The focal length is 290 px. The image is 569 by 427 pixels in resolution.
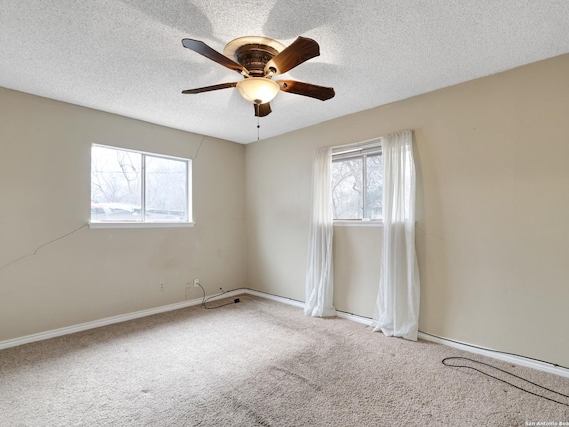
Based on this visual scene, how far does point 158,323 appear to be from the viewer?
134 inches

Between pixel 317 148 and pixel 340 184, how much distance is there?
1.87ft

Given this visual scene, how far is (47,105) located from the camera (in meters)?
3.02

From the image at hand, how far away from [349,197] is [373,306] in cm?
130

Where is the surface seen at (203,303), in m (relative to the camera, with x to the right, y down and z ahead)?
(-1.14, 1.28, 4.18)

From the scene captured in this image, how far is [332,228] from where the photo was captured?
11.8 feet

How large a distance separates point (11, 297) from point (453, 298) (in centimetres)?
414

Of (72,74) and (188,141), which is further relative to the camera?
(188,141)

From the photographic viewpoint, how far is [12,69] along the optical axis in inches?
96.3

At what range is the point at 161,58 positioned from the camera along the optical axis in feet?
7.42

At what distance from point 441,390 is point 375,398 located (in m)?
0.49

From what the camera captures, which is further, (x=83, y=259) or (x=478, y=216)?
(x=83, y=259)

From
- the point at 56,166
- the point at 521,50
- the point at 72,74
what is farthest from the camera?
the point at 56,166

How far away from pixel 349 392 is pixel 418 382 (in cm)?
54

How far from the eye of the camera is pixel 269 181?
447 cm

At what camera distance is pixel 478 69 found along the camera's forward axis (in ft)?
7.86

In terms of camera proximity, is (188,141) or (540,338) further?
(188,141)

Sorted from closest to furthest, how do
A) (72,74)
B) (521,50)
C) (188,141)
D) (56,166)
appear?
(521,50) < (72,74) < (56,166) < (188,141)

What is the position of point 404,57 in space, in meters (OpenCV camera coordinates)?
(0.92, -1.20, 2.23)

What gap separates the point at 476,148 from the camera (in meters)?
2.58

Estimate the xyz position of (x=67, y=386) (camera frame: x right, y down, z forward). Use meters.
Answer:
(-1.56, 1.24, 2.14)

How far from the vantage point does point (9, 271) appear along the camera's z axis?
2807 mm

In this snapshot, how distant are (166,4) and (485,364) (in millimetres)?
3431
